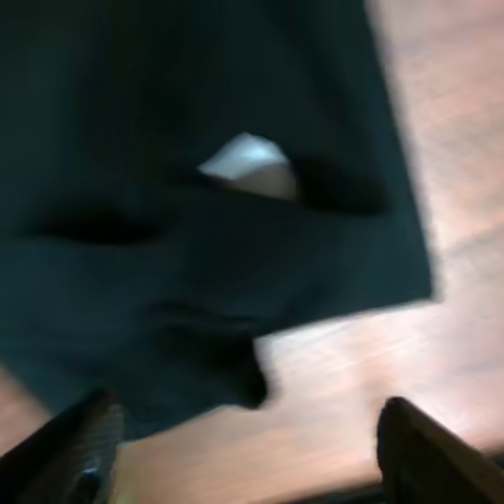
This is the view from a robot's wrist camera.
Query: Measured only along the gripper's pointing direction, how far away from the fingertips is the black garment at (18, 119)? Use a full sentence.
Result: In the pointing direction, the distance still to close between the jaws and the black garment at (18, 119) is 12.8 centimeters.
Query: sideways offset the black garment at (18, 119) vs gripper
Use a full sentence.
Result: The lateral move that lines the hand up with the black garment at (18, 119) is 10.0 centimeters to the left.
